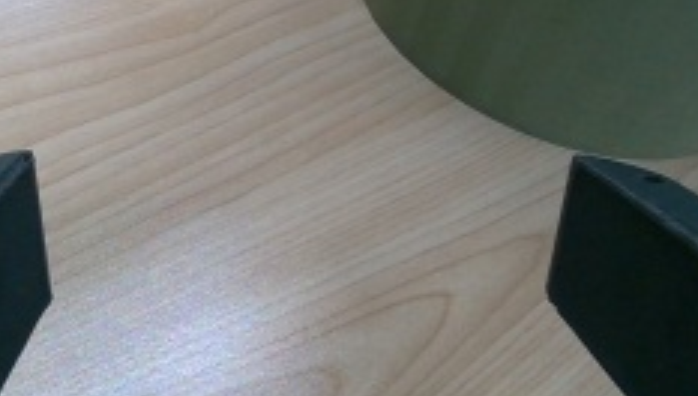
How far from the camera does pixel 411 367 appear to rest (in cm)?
16.1

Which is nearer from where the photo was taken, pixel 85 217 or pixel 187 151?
pixel 85 217

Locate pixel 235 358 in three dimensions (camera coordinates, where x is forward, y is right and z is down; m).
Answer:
(0.151, -0.027, 0.038)

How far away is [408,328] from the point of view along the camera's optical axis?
0.550ft

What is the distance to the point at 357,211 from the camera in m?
0.187

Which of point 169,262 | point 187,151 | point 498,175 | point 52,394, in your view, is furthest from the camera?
point 498,175

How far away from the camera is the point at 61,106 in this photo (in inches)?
7.23

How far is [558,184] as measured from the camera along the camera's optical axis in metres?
0.213

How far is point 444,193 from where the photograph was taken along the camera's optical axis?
19.9cm

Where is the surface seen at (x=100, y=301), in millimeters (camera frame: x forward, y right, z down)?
(150, -60, 25)

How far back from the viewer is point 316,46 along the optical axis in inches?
8.93

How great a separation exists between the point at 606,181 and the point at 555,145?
13.0 cm

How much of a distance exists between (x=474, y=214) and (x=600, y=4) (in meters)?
0.066

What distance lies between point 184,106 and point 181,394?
3.57 inches

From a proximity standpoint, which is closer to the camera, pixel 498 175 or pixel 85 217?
pixel 85 217

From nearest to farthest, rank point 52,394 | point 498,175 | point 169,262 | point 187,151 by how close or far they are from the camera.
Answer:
point 52,394 → point 169,262 → point 187,151 → point 498,175

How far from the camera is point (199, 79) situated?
0.669 ft

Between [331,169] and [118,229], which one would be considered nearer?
[118,229]

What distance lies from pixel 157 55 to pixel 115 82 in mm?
19

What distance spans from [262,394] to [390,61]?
5.10 inches

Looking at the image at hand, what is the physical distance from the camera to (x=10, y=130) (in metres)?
0.174

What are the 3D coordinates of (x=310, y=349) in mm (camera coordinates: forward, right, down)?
(157, -10, 37)

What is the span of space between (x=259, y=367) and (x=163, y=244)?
41 mm
